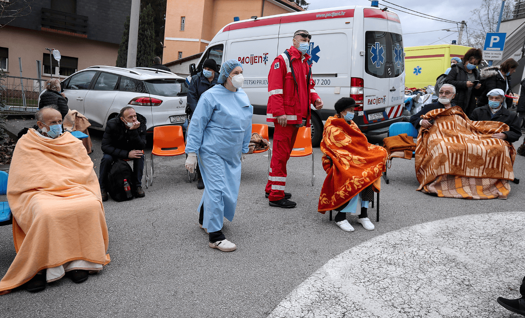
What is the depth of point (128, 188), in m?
5.566
